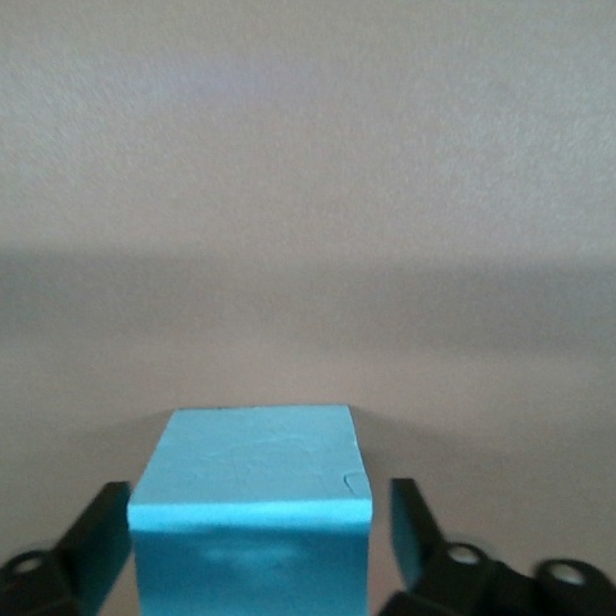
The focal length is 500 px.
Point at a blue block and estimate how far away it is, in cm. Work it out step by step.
Position in the image: (250, 513)
Edges: (128, 510), (372, 510)
Apparent span = 372 - 128 = 244 px
True span ~ 6.0 cm
Depth = focal length * true span / apparent span = 500 * 6.0 / 244 = 12.3 cm
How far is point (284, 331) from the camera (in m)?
0.174
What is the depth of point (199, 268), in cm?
16.9
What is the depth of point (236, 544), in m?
0.123
